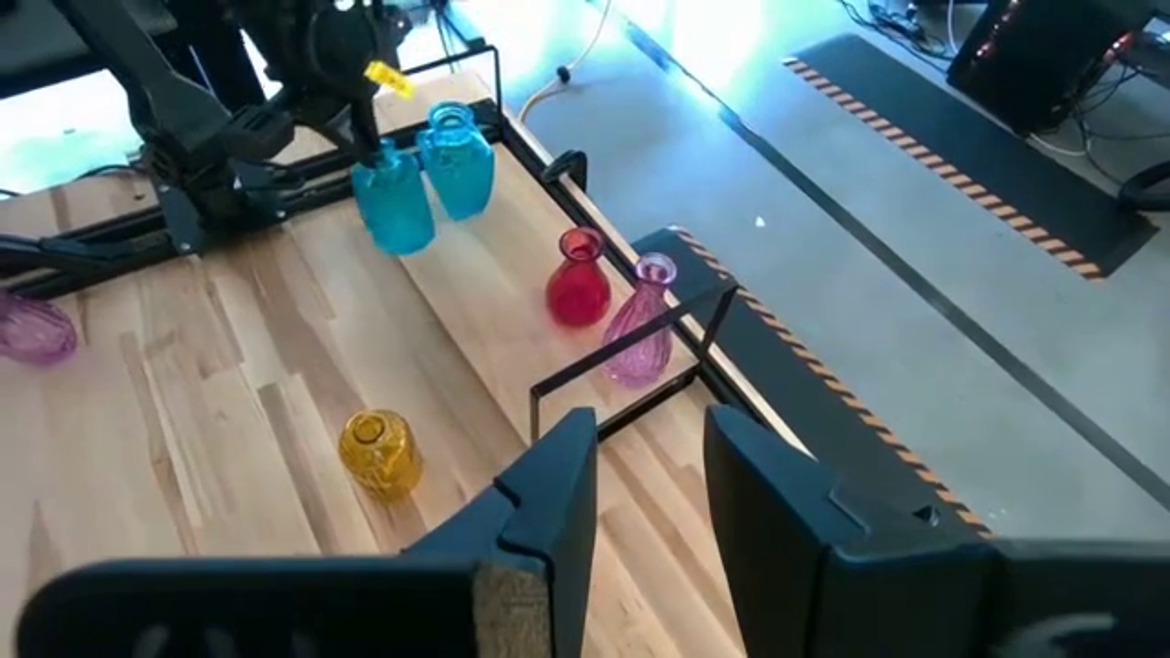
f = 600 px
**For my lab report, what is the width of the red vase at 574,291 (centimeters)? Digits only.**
5.4

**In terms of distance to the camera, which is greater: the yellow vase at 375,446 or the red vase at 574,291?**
red vase

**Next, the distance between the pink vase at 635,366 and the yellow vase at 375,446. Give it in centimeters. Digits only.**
24.2

